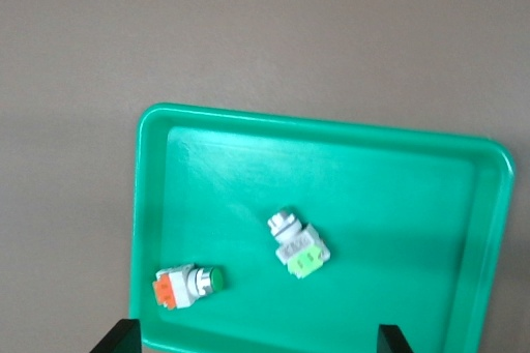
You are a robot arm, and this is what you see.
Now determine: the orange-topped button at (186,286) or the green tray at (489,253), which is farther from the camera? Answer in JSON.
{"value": "orange-topped button"}
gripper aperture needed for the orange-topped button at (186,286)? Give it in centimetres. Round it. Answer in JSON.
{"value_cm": 4}
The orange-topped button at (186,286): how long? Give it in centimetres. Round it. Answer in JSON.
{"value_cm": 7}
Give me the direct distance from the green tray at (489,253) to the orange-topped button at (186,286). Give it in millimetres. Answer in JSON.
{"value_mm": 278}
